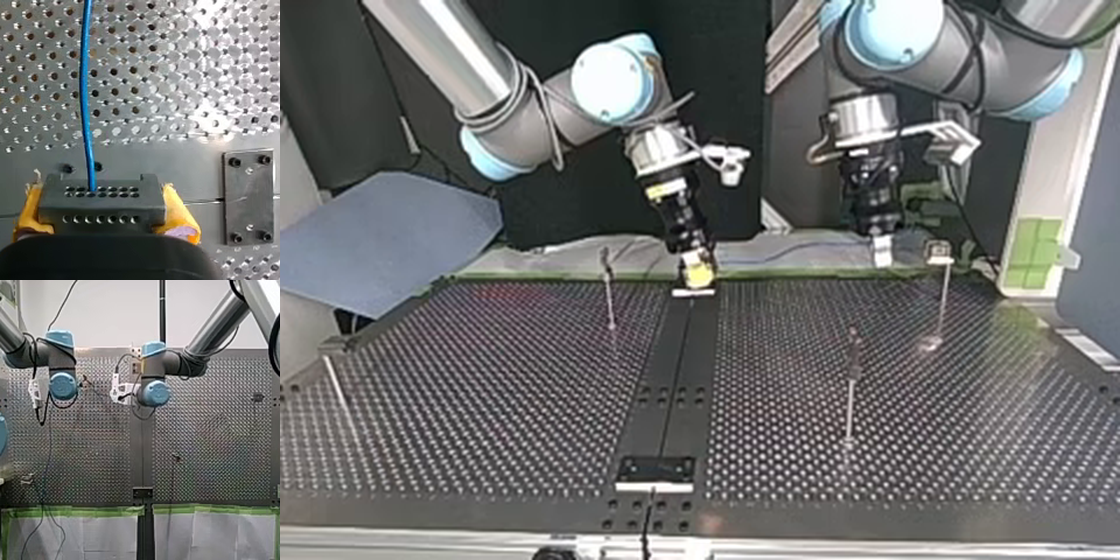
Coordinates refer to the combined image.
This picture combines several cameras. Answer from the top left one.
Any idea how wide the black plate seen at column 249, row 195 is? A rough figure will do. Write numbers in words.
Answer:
Five centimetres.
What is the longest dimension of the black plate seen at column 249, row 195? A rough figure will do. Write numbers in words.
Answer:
Ten centimetres.
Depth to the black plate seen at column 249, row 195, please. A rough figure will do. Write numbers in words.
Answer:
Thirty-six centimetres.
